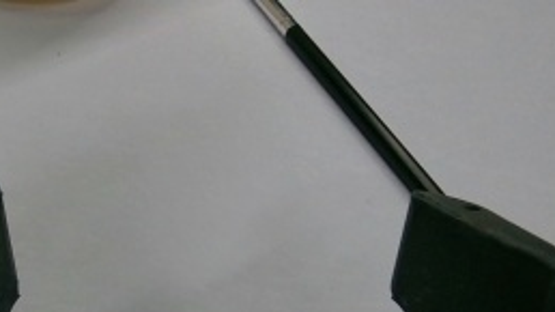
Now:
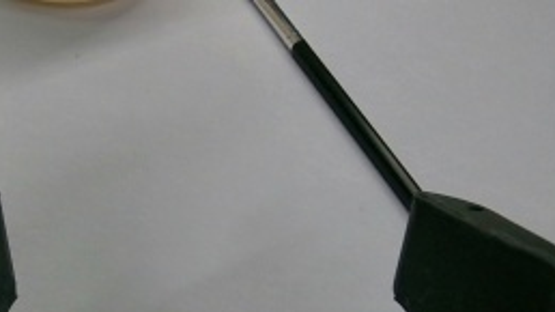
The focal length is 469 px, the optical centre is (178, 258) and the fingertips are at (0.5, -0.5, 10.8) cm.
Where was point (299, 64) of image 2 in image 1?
[294, 50]
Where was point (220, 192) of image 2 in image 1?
[217, 191]
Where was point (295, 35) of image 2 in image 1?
[289, 20]
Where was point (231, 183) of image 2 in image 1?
[228, 182]
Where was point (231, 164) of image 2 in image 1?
[227, 161]
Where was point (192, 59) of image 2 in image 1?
[180, 51]
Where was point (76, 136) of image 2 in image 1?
[63, 138]
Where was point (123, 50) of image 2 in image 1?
[107, 45]
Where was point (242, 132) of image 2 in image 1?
[237, 126]
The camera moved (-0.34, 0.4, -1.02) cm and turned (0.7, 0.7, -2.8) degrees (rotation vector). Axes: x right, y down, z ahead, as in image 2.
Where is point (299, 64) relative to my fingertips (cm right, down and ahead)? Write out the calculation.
In image 1: (294, 50)
Lens distortion: small
Without the rotation = (294, 50) rotated by (-0.7, -0.7, 2.8) degrees = (297, 63)
Disparity in x = 297 - 299 = -2 px, too small to triangulate
Depth ~ 20.8 cm
Right of the camera = (x - centre x) * depth / focal length = (299 - 178) * 20.8 / 469 = 5.4 cm
Down from the camera = (y - centre y) * depth / focal length = (64 - 258) * 20.8 / 469 = -8.6 cm
From the fingertips = (right, down, depth) - fingertips = (5.4, -8.6, 20.8) - (0.5, -0.5, 10.8) = (4.9, -8.1, 10.0) cm
Would the fingertips close on that exact spot? no
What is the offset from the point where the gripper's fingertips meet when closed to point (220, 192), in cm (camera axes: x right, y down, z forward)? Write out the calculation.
In image 1: (217, 191)
Lens distortion: small
Without the rotation = (217, 191) rotated by (-0.7, -0.7, 2.8) degrees = (214, 199)
Disparity in y = 199 - 192 = 7 px, too small to triangulate
Depth ~ 17.2 cm
Right of the camera = (x - centre x) * depth / focal length = (220 - 178) * 17.2 / 469 = 1.5 cm
Down from the camera = (y - centre y) * depth / focal length = (192 - 258) * 17.2 / 469 = -2.4 cm
From the fingertips = (right, down, depth) - fingertips = (1.5, -2.4, 17.2) - (0.5, -0.5, 10.8) = (1.0, -1.9, 6.4) cm
Would the fingertips close on that exact spot? no
